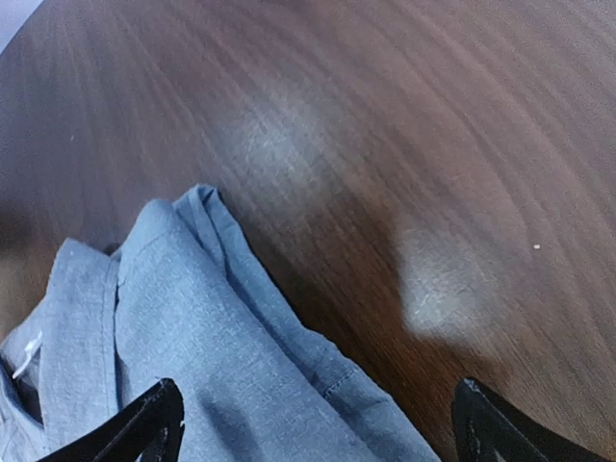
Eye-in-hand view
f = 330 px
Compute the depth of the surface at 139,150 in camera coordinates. 17.2 cm
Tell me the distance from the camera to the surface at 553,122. 12.5 cm
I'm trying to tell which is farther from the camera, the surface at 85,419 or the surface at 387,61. The surface at 387,61
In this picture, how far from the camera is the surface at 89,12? 22.9 cm
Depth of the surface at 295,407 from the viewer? 10.5 cm
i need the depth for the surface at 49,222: 18.4 cm
